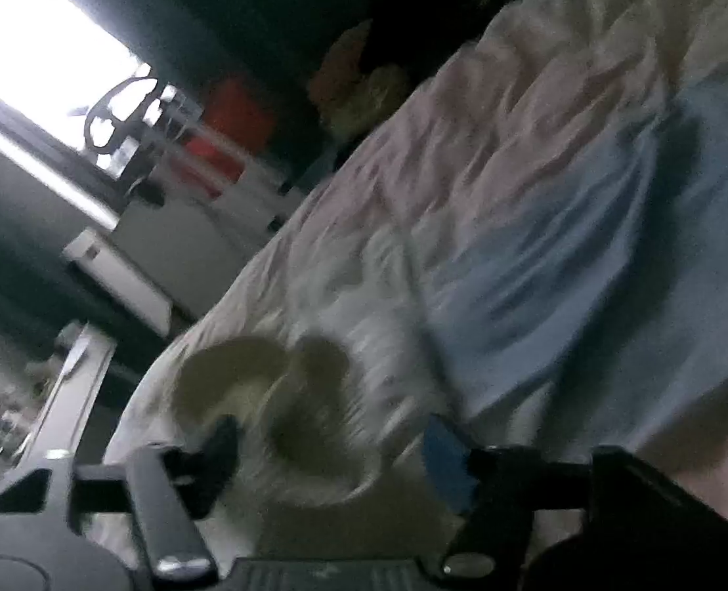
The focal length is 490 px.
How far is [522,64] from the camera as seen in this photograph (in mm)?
452

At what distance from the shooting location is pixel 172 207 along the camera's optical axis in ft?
5.763

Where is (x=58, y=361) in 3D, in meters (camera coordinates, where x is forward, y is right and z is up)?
(1.720, -1.259, -0.266)

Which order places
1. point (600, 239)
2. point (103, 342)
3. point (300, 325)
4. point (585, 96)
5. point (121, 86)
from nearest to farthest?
1. point (600, 239)
2. point (585, 96)
3. point (300, 325)
4. point (121, 86)
5. point (103, 342)

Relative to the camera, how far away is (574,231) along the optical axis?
0.297 meters

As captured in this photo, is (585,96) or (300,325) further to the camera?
(300,325)

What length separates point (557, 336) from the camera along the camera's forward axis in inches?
9.87

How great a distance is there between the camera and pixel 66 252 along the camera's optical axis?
102.2 cm

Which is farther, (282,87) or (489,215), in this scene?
(282,87)

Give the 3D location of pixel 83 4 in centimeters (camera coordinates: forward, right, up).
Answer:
(118.6, -88.6, 96.5)

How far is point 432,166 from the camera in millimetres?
475

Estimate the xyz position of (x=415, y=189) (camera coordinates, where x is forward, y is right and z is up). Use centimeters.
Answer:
(47.8, 5.2, 10.5)

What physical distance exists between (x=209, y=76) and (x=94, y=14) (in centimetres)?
46.7

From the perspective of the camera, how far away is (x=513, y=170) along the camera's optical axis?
1.266ft

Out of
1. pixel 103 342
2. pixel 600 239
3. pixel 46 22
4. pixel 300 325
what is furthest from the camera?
pixel 103 342

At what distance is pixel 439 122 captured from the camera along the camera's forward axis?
19.65 inches

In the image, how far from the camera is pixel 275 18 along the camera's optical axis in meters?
1.356

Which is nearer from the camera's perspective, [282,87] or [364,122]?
[364,122]

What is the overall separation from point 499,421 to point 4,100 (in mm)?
2119

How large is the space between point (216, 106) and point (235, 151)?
138 millimetres

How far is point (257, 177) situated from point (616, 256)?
3.931ft

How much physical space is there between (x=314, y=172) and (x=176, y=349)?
81.6 cm

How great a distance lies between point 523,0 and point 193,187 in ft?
3.176
